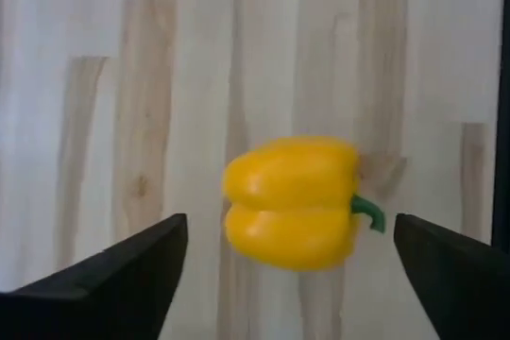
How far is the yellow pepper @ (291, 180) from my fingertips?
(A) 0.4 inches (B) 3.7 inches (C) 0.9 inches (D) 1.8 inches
D
